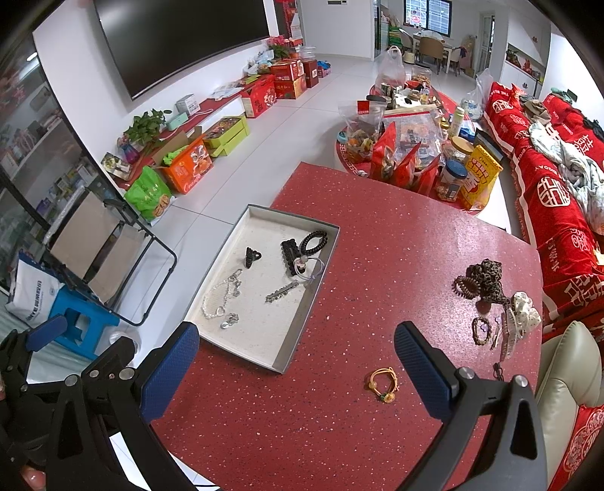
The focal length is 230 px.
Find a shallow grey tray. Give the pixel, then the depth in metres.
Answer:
(290, 353), 0.344 metres

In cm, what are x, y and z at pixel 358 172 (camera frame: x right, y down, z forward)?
(24.8, -33.7, 85.4)

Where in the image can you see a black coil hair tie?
(313,238)

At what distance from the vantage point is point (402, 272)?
16.58 inches

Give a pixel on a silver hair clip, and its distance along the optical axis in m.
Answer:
[281,292], 0.420 m

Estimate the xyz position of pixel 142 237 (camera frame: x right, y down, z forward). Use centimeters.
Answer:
(-73.8, -10.0, 94.6)

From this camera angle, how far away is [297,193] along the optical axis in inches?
21.73

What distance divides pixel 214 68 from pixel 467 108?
2.713 meters

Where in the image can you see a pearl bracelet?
[217, 298]

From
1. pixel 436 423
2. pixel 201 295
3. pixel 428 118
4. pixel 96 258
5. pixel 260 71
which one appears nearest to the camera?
pixel 436 423

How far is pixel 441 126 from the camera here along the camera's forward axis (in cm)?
74.0

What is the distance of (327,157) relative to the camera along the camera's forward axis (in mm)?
1469

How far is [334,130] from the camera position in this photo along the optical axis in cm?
164.9

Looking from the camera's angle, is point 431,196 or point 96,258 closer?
point 431,196

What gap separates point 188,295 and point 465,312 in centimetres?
112.0

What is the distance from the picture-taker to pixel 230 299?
0.425 metres

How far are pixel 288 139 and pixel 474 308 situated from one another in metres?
1.679

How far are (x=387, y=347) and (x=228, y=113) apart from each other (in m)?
2.068

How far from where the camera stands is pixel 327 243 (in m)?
0.464

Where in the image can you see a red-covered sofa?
(555, 196)

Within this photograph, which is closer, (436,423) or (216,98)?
(436,423)

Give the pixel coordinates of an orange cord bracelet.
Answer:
[383,383]

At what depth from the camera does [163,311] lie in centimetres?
102.9
